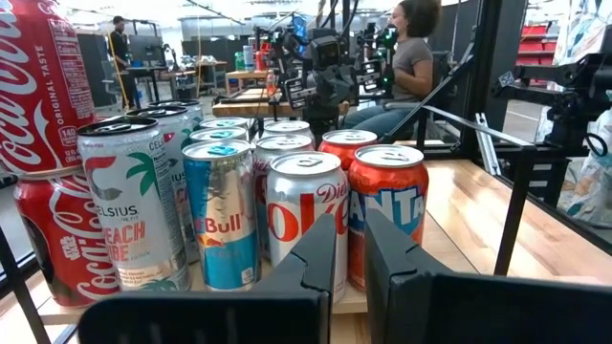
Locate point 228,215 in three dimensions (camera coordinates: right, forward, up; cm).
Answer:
(-6.1, 23.8, -3.1)

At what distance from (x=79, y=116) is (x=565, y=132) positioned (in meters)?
0.97

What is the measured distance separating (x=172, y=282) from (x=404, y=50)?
1.97 m

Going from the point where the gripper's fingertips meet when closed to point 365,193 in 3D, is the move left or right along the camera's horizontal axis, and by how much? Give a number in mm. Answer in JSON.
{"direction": "right", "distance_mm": 34}

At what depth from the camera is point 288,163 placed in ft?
0.79

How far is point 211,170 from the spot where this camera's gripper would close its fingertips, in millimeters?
143

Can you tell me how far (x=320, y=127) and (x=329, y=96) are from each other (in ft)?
0.62

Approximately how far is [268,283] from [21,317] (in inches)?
15.93

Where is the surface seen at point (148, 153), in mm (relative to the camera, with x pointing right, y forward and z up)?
(-117, 227, 16)

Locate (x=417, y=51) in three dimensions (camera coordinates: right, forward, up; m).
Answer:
(0.666, 1.873, 0.751)

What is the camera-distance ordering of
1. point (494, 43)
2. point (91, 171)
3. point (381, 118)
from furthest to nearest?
1. point (381, 118)
2. point (494, 43)
3. point (91, 171)

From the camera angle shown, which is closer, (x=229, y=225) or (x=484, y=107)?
(x=229, y=225)

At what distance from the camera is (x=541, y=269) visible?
365 millimetres

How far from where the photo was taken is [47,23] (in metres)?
0.21

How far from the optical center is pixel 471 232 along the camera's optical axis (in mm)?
442

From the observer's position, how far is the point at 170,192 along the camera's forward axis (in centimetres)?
25.4

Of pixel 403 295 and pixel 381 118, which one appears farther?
pixel 381 118

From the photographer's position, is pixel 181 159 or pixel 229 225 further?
pixel 181 159

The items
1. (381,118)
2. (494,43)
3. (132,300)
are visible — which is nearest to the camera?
(132,300)

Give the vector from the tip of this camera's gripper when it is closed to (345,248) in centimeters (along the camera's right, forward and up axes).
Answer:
(2.1, 14.6, -4.2)

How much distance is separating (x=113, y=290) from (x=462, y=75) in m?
0.76

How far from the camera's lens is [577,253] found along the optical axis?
15.45 inches

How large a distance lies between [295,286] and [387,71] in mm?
1968

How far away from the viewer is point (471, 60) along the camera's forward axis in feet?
2.26

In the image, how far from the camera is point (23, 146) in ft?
0.69

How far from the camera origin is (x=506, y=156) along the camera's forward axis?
65.5 cm

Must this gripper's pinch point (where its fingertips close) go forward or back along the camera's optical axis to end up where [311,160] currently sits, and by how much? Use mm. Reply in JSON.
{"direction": "forward", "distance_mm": 139}
